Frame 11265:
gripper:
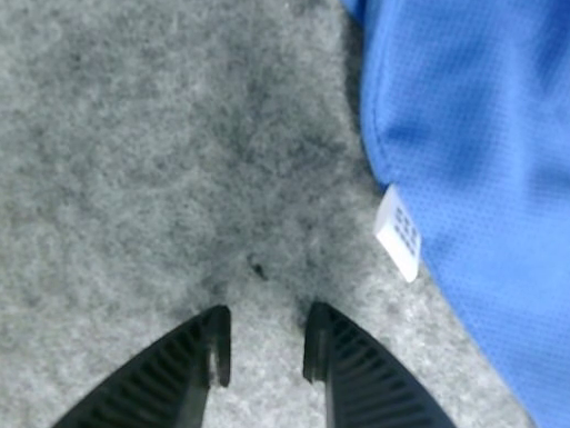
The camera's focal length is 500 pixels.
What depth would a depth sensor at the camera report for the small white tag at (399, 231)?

11.3cm

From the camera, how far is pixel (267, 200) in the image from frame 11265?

12.0cm

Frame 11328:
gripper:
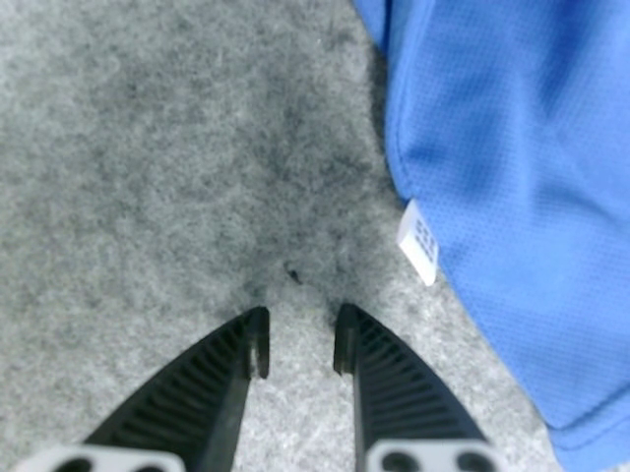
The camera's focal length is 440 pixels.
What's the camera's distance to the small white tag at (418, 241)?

11.2cm

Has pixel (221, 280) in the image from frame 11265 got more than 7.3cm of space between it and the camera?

Yes

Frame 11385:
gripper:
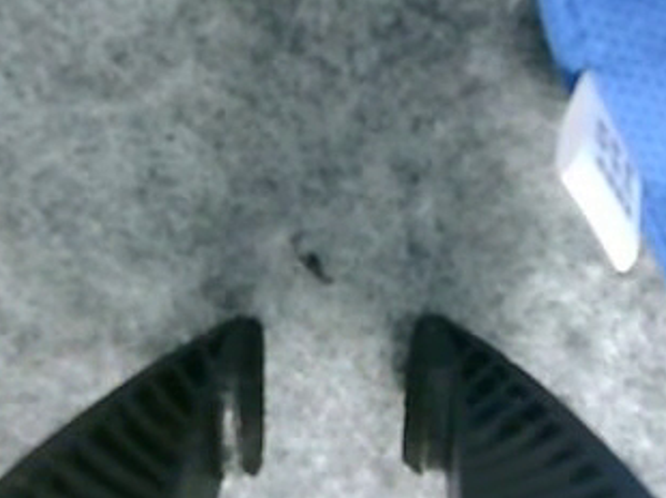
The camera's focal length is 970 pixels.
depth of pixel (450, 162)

11.6cm

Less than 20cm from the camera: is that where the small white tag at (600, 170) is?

Yes

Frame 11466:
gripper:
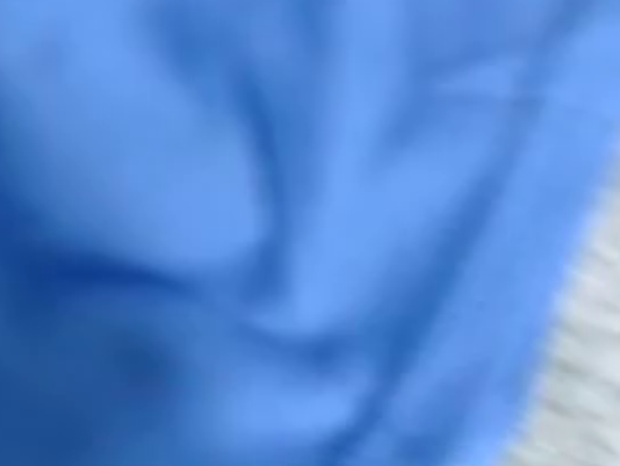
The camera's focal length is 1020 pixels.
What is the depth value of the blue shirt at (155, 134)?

17.5cm

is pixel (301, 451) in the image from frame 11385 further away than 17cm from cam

No

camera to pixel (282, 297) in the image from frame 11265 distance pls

12.2cm

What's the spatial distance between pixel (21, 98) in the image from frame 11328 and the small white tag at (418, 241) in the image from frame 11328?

10.9cm

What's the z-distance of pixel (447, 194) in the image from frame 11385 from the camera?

11.7cm

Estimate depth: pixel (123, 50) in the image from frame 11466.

17.7cm

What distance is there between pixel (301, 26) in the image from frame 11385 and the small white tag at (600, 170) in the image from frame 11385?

3.8cm

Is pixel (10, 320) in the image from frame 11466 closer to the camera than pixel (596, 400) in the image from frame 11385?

No

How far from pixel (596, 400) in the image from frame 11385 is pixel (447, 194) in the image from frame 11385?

3.2cm

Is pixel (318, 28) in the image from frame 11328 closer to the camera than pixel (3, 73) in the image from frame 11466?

Yes

